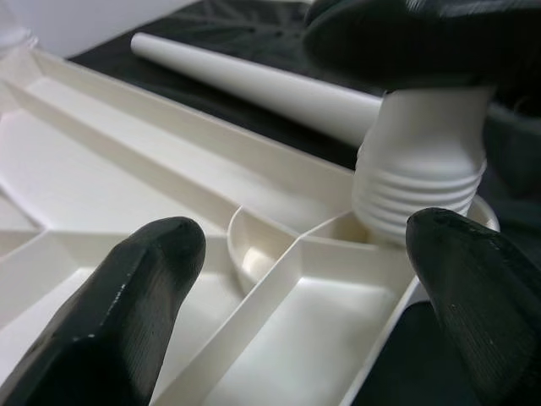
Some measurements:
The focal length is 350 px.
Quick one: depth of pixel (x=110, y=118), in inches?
It's about 13 inches away.

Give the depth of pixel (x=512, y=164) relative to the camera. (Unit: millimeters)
Roughly 246 millimeters from the viewpoint.

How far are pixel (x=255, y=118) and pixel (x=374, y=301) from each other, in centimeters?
Looks like 22 centimeters.

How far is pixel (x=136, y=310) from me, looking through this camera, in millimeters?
Roughly 60 millimeters.

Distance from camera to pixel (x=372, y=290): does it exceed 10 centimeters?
yes

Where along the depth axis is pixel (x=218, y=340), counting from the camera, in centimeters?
The camera is 15 centimeters from pixel (x=218, y=340).

